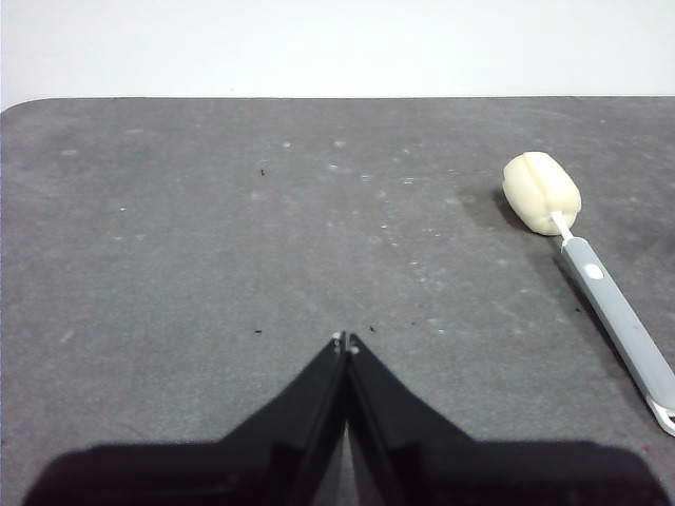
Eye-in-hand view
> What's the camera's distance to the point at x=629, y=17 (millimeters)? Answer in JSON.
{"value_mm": 738}
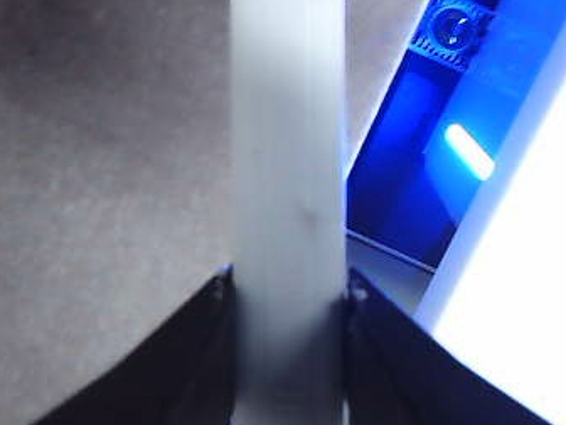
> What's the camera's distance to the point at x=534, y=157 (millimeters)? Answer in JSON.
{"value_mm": 245}
